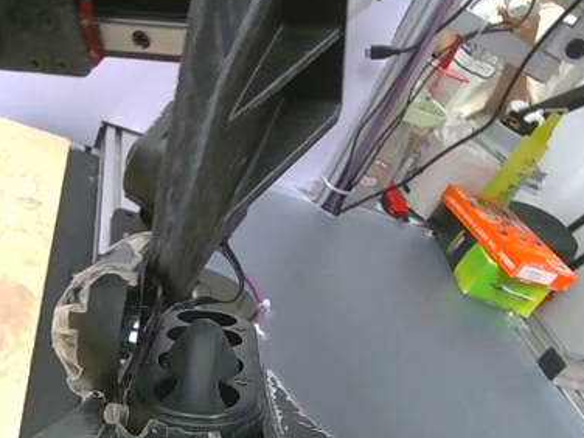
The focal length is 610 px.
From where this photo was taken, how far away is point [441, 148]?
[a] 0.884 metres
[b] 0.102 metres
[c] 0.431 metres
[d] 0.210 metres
a
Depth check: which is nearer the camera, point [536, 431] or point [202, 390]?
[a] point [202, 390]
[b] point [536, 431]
a
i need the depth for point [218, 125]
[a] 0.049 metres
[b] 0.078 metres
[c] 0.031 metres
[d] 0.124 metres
d
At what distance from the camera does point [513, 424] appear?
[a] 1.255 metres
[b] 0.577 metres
b
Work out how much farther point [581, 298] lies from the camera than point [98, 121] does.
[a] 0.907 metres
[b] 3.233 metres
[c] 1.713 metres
c
